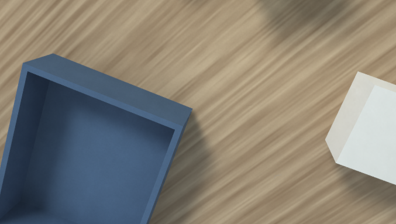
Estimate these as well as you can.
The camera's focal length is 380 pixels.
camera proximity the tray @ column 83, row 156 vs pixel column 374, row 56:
pixel column 374, row 56
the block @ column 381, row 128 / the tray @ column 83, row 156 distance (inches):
6.4
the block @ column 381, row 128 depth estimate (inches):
6.6
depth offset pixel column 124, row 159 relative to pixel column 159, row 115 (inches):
1.5
